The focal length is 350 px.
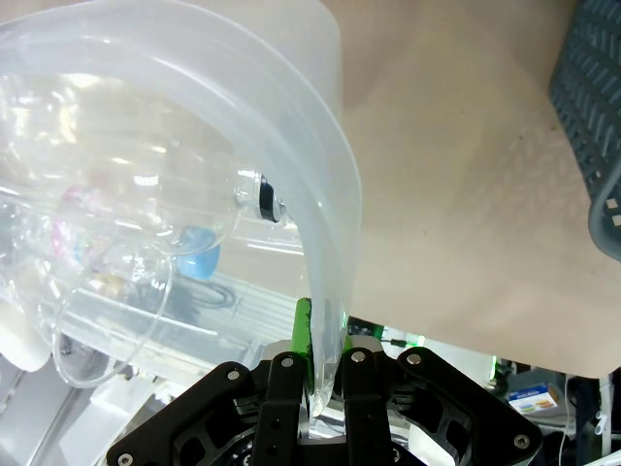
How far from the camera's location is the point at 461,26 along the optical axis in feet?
0.571

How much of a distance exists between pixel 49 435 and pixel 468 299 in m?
3.504

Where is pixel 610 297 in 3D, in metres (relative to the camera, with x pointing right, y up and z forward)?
(0.311, -0.059, 0.266)

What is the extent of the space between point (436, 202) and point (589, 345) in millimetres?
292

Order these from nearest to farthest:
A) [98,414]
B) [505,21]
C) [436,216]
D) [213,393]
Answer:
[213,393] → [505,21] → [436,216] → [98,414]

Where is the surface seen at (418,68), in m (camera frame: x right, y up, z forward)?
(0.070, 0.112, 0.203)

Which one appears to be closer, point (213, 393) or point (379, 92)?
point (213, 393)

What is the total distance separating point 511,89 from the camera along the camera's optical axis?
18.9 centimetres

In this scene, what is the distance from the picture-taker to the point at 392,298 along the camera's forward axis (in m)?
0.372

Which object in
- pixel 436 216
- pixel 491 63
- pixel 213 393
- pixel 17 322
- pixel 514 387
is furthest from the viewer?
pixel 514 387

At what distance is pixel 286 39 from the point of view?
0.195 meters

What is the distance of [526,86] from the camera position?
0.184 m

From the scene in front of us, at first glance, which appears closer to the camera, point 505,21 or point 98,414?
point 505,21

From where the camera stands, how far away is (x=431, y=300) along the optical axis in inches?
13.91

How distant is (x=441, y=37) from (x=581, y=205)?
0.171 metres

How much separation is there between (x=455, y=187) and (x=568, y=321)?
0.732 ft

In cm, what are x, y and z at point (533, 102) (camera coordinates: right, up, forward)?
(14.7, 9.1, 18.8)

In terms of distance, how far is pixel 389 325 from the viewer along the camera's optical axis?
16.07 inches

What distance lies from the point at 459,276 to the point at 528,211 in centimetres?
9.8

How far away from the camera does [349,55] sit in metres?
0.212

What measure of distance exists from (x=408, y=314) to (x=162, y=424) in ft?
1.106

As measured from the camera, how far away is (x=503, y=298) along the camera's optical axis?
1.046 ft
